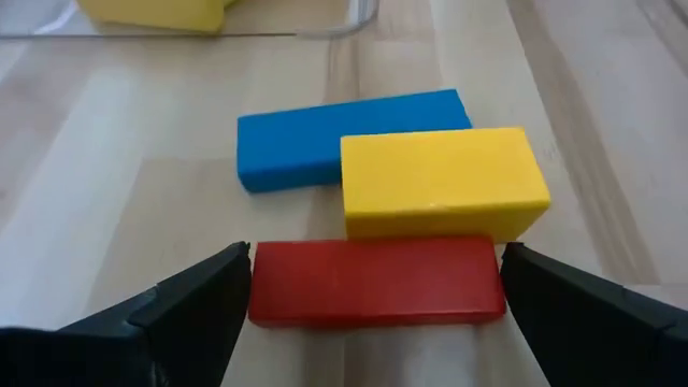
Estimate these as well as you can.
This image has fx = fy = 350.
please estimate depth for the surface at [170, 20] 7.2 inches or so.
please estimate depth for the small red rectangular brick seen at [375, 282] 4.1 inches or so.
please estimate depth for the surface at [38, 246] 5.0 inches or so.
